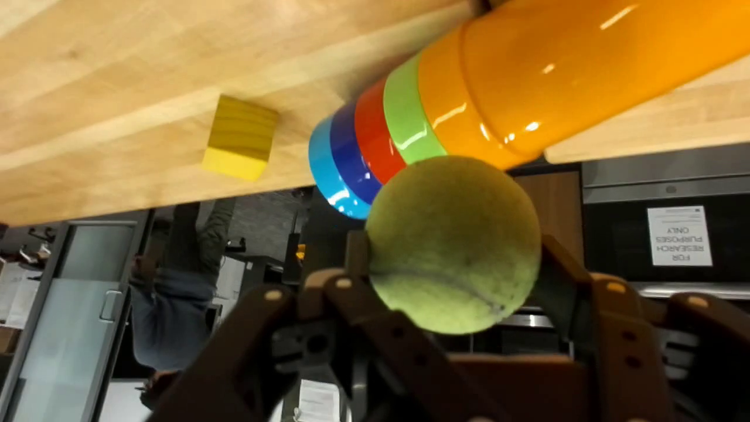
If this photo were printed on thin paper and held up to a light, would the yellow-green tennis ball look to the right or left of the yellow wooden block near [241, 137] when seen from the back? Left
If the yellow-green tennis ball were slid straight toward the yellow wooden block near [241, 137], would it move left or right across the image? Left
When painting this scene from back to front, would the yellow-green tennis ball be painted after the yellow wooden block near [241, 137]? Yes
To drag a selection box from the center of the yellow wooden block near [241, 137] to the center of the yellow-green tennis ball in top-origin pixel coordinates, would the y displacement be positive or negative? Positive
